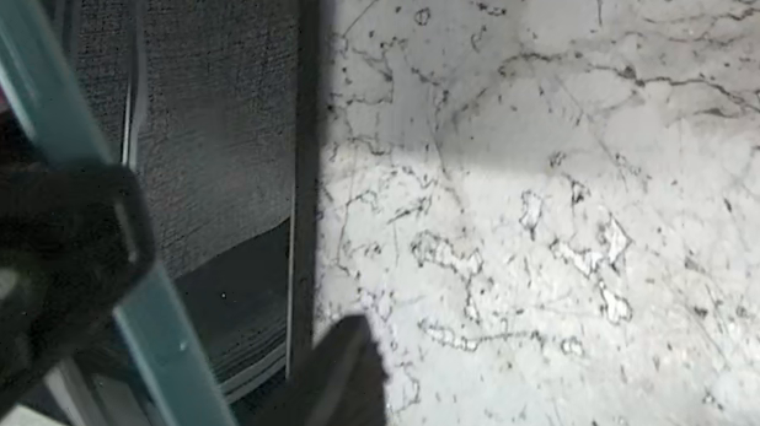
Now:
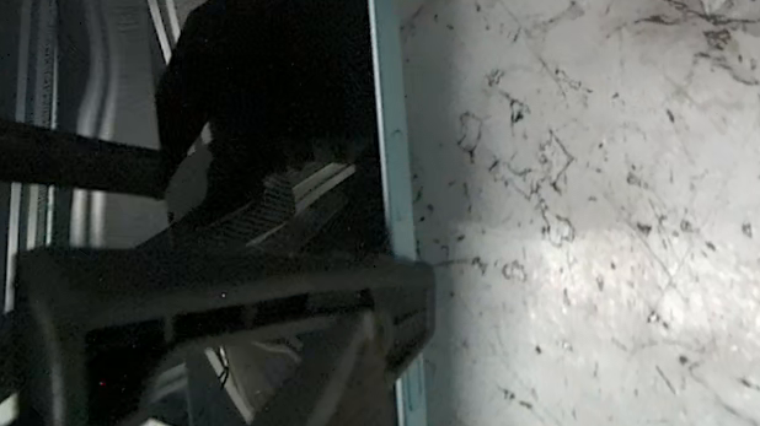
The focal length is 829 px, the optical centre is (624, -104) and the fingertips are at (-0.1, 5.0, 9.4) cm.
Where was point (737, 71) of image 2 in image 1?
out of view
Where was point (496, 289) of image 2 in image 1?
[554, 364]
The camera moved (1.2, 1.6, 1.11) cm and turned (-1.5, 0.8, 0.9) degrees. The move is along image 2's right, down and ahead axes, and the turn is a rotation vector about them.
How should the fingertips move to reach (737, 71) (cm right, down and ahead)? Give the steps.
Match in image 1: out of view, so can't triangulate
Estimated depth ≈ 17.2 cm
Right of the camera ≈ 2.3 cm
Down from the camera ≈ 3.4 cm
From the fingertips = (right, down, depth) - fingertips = (2.3, 3.4, 17.2) - (-0.1, 5.0, 9.4) = (2.4, -1.6, 7.8) cm
Would closing now pinch that exact spot? no
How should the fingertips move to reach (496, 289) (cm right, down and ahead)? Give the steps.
Match in image 1: (554, 364)
Lens distortion: small
Without the rotation = (554, 364) rotated by (1.5, -0.8, -0.9) degrees = (551, 337)
Parallax in x = 551 - 496 = 55 px
Pixels from centre = 551 - 624 = -73 px
Depth = (focal length × move right - pixels from centre × move ahead) / parallax = (829 × 1.2 - (-73) × 1.11) / 55 = (994.8 - (-81.03)) / 55 = 1075.83 / 55 = 19.6 cm
Right of the camera ≈ -3.0 cm
Down from the camera ≈ 8.7 cm
From the fingertips = (right, down, depth) - fingertips = (-3.0, 8.7, 19.6) - (-0.1, 5.0, 9.4) = (-2.9, 3.7, 10.2) cm
Would closing now pinch that exact spot? no
